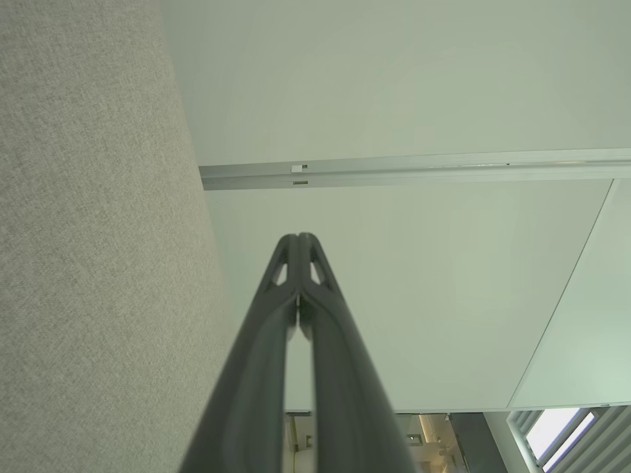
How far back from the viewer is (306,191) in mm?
758

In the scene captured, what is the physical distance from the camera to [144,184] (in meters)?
0.259

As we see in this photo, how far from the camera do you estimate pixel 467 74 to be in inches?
23.56

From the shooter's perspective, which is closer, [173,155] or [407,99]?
[173,155]

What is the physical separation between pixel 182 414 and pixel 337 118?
0.581 meters

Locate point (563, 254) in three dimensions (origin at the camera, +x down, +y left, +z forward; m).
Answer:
(0.043, -0.596, 0.804)

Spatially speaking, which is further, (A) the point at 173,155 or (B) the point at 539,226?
(B) the point at 539,226

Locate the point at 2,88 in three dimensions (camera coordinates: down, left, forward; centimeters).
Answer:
(-7.0, 14.7, 13.2)

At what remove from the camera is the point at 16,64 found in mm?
138

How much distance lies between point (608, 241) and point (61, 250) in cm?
105.0

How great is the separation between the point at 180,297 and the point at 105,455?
149mm

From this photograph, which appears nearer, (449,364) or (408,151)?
(408,151)

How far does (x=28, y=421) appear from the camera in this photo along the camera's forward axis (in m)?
0.151

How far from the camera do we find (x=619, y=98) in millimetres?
610

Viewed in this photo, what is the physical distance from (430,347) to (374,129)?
68.7 centimetres

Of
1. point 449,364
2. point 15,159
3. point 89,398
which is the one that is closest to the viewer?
point 15,159

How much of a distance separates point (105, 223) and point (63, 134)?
2.50 inches

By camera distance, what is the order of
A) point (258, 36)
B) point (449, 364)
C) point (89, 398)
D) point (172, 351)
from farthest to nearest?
point (449, 364) > point (258, 36) > point (172, 351) > point (89, 398)

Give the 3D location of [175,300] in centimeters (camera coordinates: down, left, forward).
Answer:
(6.4, 14.0, 31.5)

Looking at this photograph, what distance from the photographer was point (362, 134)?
2.230 feet

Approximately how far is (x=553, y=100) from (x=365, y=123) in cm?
34.6

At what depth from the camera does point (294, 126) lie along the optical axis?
0.677 m

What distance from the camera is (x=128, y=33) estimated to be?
0.775 ft
